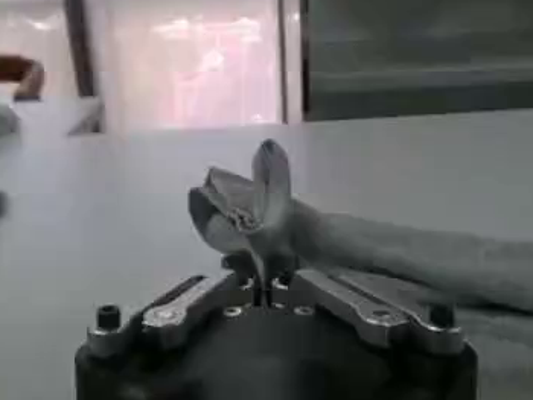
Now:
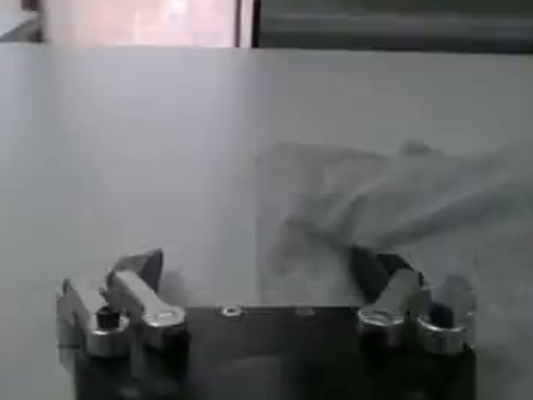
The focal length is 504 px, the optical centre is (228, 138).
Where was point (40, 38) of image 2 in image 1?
[95, 112]
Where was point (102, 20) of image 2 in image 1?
[153, 90]
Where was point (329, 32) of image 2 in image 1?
[379, 88]
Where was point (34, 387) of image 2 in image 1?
out of view
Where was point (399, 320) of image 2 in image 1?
on the gripper
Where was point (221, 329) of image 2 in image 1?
on the gripper
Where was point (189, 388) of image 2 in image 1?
on the gripper
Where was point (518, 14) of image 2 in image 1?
out of view
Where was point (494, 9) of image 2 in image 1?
out of view
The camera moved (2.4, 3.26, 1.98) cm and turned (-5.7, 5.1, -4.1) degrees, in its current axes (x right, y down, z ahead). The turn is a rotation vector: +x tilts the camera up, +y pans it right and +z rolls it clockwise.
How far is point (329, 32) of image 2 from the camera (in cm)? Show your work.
Same point in image 1: (379, 88)
Lens distortion: small
Without the rotation = (379, 88) rotated by (5.7, -5.1, 4.1) degrees = (338, 48)
Parallax in y = 48 - 32 = 16 px
Pixels from centre = 48 - 138 = -90 px
Depth = (focal length * move down - pixels from centre * move ahead) / parallax = (504 * 3.26 - (-90) * 1.98) / 16 = (1643.04 - (-178.2)) / 16 = 1821.24 / 16 = 113.8 cm
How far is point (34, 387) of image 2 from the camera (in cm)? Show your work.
Same point in image 1: out of view, so can't triangulate
Depth by eye ≈ 17.1 cm
